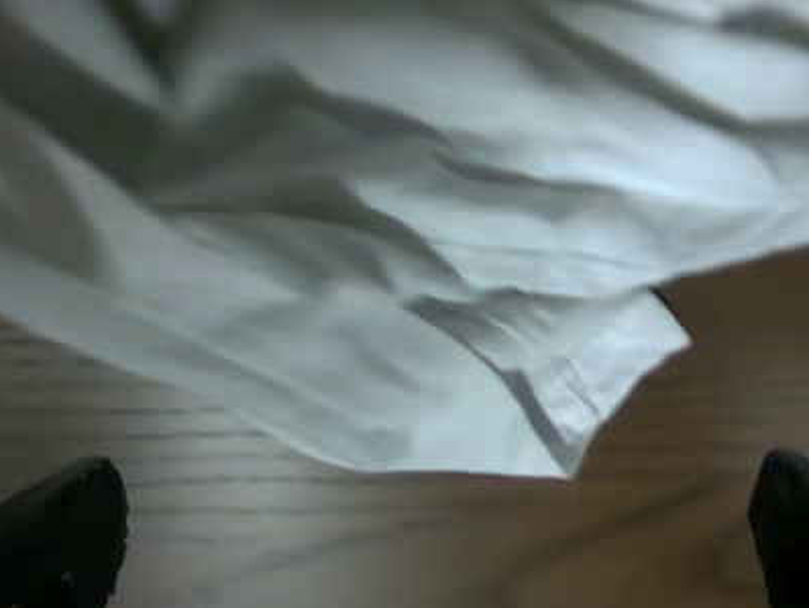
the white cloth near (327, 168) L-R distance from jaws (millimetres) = left 22
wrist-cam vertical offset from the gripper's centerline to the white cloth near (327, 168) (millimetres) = up 23
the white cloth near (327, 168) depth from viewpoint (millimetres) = 152
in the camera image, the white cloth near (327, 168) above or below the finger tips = above
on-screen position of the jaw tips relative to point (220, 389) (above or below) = below
